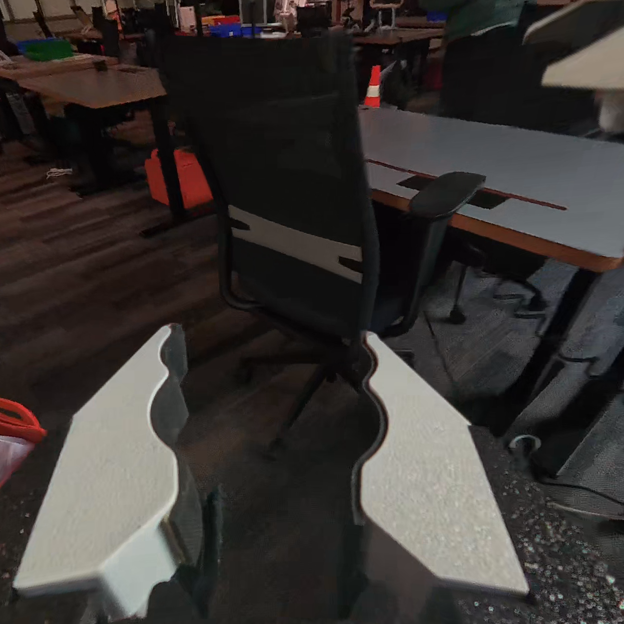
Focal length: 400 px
Q: Estimate how far from the lens the spot at pixel column 611, row 391 is. Answer in a sentence.
A: I'd say 125 cm.
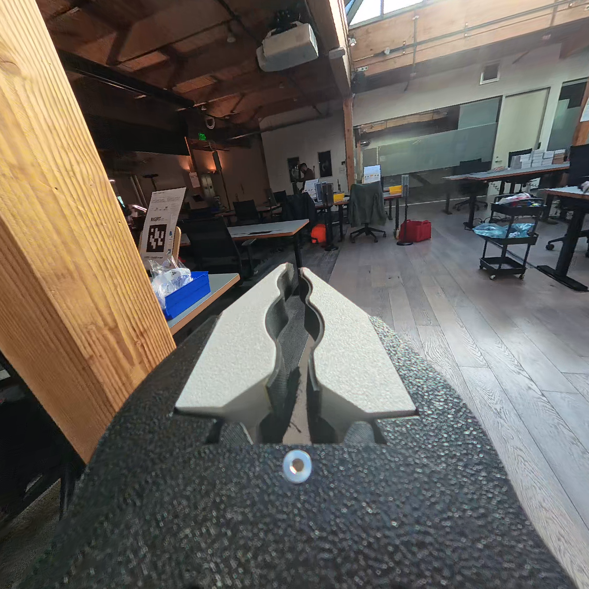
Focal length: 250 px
Q: Estimate how far from the lens the spot at pixel column 56, row 256 is. Answer in a sentence.
A: I'd say 33 cm.
